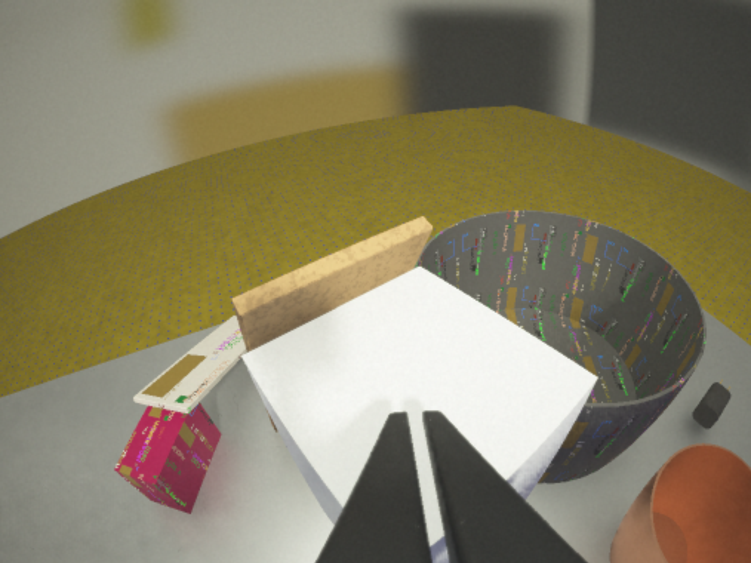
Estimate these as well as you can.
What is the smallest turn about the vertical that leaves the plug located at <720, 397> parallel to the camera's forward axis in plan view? 67 deg
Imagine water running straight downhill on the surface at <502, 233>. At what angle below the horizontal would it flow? 88 deg
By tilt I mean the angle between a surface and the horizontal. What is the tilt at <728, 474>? 86 deg
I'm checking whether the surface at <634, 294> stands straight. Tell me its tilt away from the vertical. 4 deg
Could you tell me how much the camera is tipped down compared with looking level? 35 deg
